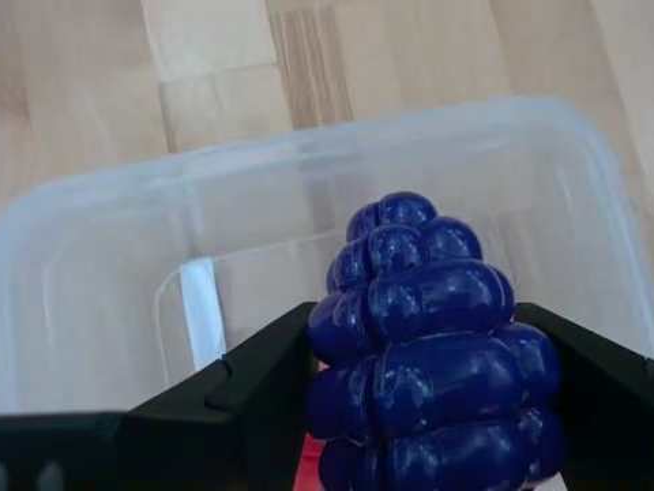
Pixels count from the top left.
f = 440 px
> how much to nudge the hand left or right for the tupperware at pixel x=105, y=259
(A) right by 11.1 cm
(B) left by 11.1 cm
(B)
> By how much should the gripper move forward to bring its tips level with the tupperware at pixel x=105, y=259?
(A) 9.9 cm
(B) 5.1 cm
(B)
